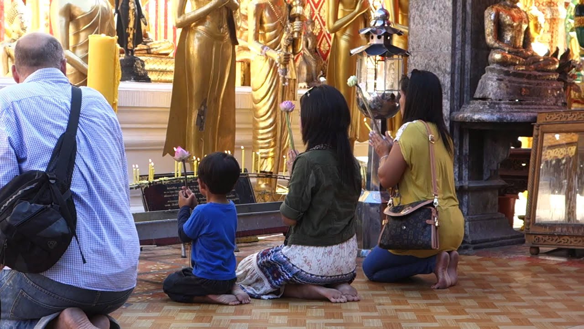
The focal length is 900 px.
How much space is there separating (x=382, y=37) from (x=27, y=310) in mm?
3662

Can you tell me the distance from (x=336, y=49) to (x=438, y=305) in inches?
209

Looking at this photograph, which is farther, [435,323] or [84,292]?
[435,323]

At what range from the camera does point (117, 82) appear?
159 inches

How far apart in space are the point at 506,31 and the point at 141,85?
3659mm

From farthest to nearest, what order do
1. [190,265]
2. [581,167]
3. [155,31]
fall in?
[155,31]
[581,167]
[190,265]

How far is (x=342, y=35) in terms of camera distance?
947 cm

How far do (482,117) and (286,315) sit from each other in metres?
2.61

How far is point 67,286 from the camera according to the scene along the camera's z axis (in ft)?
9.48

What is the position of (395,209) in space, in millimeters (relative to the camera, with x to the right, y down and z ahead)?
(571, 247, 4945)

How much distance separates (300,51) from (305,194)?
7.06m

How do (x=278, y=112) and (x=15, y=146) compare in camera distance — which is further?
(x=278, y=112)

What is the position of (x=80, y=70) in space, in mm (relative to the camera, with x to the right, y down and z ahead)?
(-1607, -712, 6828)

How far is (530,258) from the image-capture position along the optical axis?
20.3 feet

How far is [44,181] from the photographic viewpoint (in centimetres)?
279

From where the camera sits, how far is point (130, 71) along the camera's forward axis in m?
8.87

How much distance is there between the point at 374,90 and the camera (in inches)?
236

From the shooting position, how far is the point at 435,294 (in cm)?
487

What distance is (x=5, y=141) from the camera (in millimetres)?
2834

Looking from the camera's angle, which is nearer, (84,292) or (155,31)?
(84,292)

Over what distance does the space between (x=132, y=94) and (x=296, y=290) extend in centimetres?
434

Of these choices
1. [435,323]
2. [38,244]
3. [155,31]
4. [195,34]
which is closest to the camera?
[38,244]

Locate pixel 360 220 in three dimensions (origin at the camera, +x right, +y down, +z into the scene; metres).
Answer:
(0.46, 0.37, 6.08)
